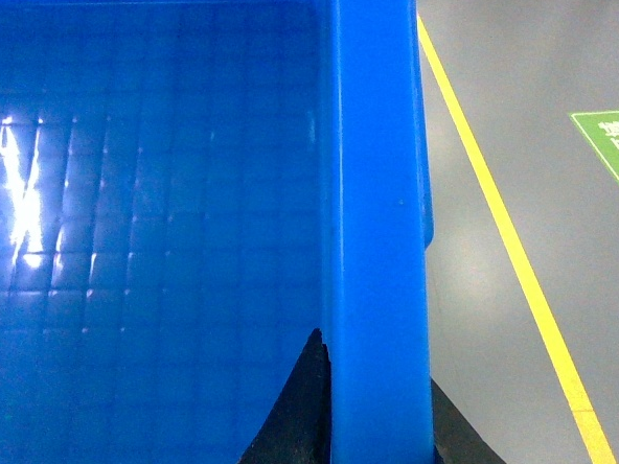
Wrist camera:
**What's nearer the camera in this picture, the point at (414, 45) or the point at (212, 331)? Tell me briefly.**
Going with the point at (414, 45).

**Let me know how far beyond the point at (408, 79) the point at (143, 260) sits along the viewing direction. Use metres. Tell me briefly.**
The point at (143, 260) is 0.158 m farther back.

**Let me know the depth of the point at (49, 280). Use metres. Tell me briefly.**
About 0.236 m.

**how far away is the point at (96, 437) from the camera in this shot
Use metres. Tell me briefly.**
Around 0.211 m.

